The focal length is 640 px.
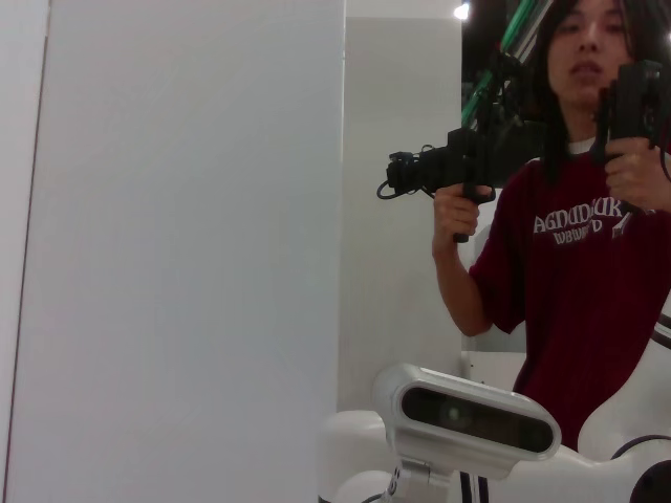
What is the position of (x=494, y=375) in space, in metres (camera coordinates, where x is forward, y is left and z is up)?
(1.876, -0.485, -0.356)

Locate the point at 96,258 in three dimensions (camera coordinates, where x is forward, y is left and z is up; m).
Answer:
(0.781, 0.281, -0.005)

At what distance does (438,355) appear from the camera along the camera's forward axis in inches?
73.36

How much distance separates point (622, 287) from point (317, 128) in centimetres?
52.6

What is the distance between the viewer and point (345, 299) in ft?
6.054

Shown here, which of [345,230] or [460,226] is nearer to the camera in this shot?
[460,226]

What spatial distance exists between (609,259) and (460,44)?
99.2 centimetres

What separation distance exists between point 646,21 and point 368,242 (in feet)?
3.256

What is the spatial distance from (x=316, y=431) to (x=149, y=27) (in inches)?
21.58

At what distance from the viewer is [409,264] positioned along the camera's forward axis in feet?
6.077

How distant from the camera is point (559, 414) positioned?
1.013 metres

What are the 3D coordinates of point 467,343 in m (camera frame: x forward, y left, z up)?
(1.901, -0.412, -0.265)

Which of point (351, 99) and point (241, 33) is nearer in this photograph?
point (241, 33)

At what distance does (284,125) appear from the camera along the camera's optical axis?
816 millimetres

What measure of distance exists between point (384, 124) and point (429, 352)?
2.194ft

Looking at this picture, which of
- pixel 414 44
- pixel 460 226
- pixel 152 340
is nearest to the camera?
pixel 152 340

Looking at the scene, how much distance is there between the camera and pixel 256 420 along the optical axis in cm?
77.6

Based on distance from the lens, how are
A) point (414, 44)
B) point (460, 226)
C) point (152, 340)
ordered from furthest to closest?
point (414, 44) > point (460, 226) > point (152, 340)

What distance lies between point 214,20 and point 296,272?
34.2 centimetres

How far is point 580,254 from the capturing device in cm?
103.5

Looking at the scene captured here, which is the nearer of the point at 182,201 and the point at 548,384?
the point at 182,201

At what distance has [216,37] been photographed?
0.823m

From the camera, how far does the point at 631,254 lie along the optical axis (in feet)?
3.194
